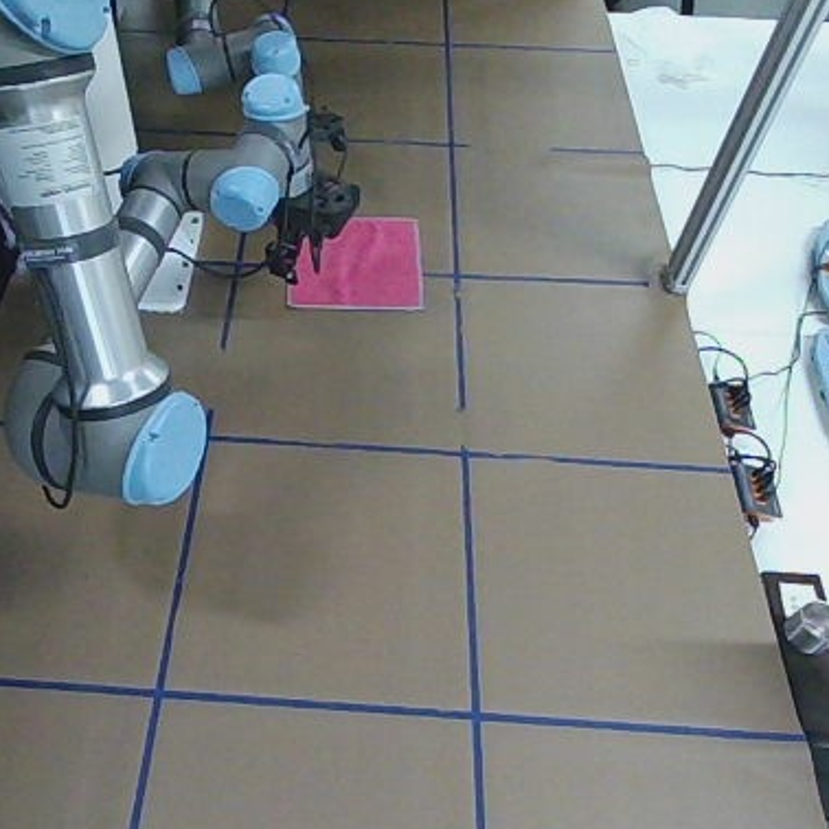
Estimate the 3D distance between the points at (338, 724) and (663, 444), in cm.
66.9
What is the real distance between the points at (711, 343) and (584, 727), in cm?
85.0
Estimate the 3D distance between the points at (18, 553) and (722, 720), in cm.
95.2
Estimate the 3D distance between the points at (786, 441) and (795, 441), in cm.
2.0
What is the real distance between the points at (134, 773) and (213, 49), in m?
1.13
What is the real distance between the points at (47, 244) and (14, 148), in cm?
7.9
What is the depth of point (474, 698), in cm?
102.1
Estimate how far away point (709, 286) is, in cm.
160.2
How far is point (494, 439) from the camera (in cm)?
126.0
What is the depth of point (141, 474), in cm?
78.1
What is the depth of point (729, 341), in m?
1.51
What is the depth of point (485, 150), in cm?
169.5
